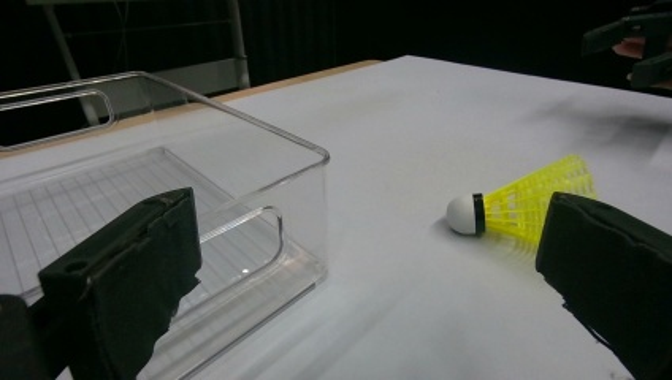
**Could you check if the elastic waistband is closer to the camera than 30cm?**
I don't see any elastic waistband in this image.

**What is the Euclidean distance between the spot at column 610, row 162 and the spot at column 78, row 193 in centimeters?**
47.7cm.

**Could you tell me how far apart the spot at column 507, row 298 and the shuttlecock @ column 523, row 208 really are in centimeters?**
5.9cm.

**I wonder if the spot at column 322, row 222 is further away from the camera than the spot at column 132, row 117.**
No.

